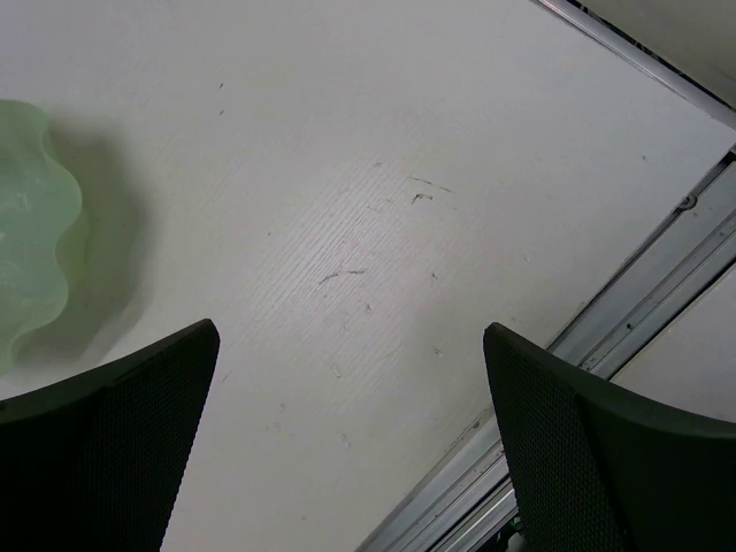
To reach the mint-green fruit bowl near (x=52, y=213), the hand has to go left.
Projected onto the approach axis, the distance from the fingertips to the mint-green fruit bowl comes to 16.9 cm.
